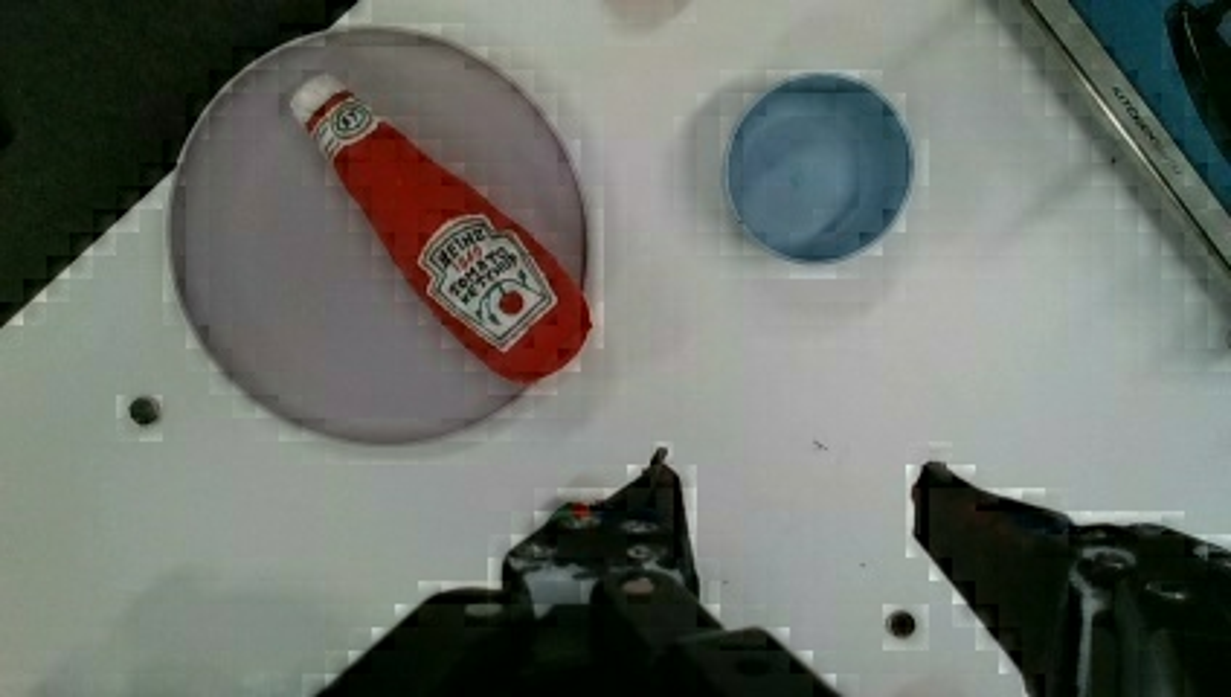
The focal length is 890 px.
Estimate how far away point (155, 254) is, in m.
0.556
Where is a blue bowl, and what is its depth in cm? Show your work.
Pixel: (820, 166)
Endpoints: (727, 168), (913, 168)
Size in the image = 913 - 727 = 186 px
Physical size: about 11.1 cm
Depth = focal length * physical size / size in the image = 890 * 11.1 / 186 = 53.1 cm
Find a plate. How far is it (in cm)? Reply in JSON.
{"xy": [262, 320], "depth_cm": 55.0}
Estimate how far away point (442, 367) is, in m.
0.550
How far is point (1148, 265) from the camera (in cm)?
55.9
